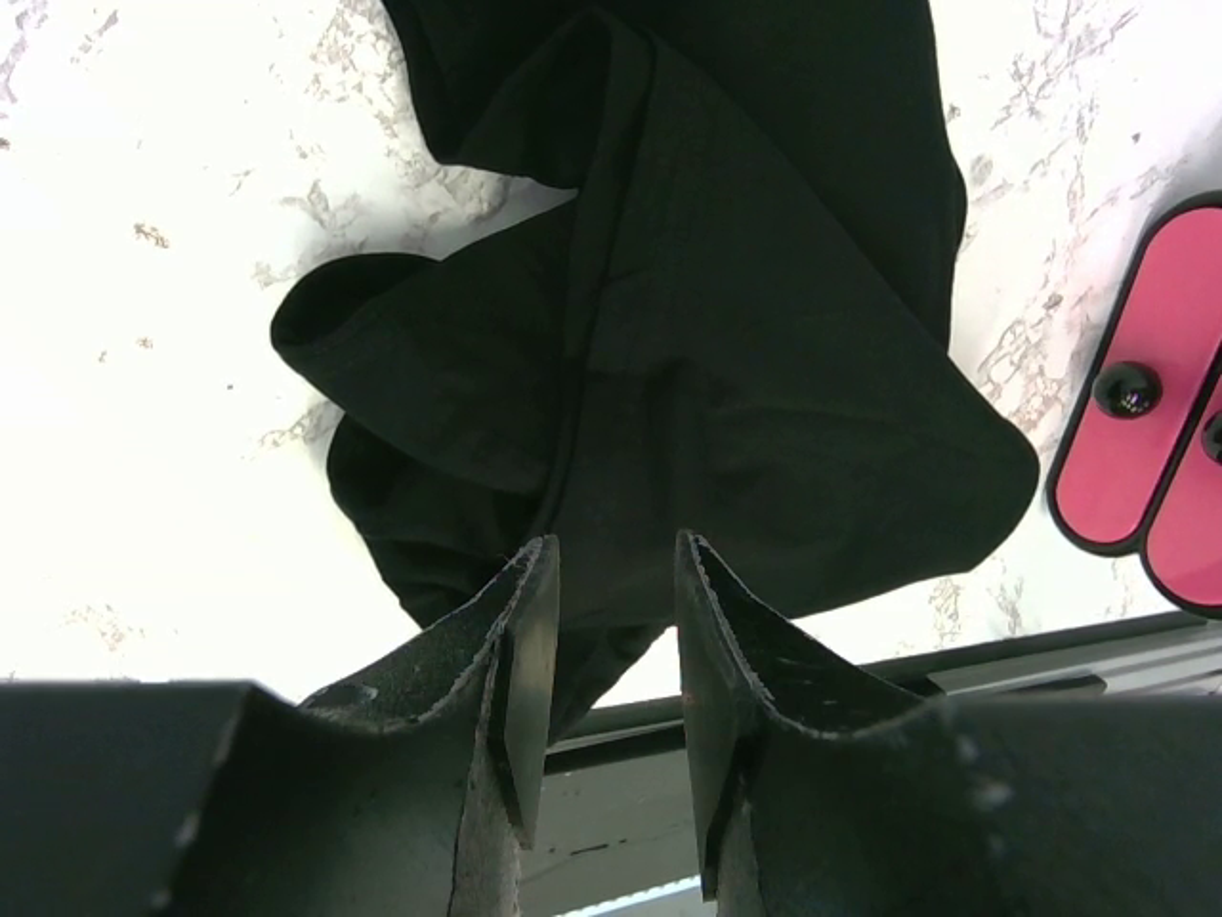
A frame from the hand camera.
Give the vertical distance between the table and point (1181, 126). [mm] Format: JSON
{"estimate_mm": 0}
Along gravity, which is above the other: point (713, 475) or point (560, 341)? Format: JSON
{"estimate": "point (713, 475)"}
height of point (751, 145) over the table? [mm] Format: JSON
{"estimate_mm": 65}
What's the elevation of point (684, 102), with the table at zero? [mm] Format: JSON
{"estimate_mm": 65}
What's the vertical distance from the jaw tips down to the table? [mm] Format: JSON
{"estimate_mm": 148}
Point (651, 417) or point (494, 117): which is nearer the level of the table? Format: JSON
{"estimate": "point (494, 117)"}
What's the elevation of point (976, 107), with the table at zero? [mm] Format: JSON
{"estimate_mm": 0}
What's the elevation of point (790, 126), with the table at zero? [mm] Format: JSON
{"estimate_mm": 54}
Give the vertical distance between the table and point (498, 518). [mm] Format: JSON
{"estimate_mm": 39}
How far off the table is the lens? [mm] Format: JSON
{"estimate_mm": 263}
